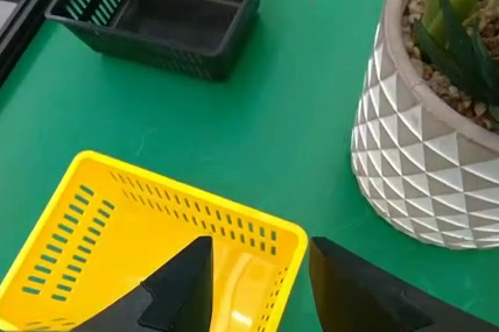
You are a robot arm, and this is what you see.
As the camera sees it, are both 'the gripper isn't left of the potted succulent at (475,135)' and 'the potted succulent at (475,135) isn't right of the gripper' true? No
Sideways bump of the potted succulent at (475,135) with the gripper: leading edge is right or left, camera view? Right
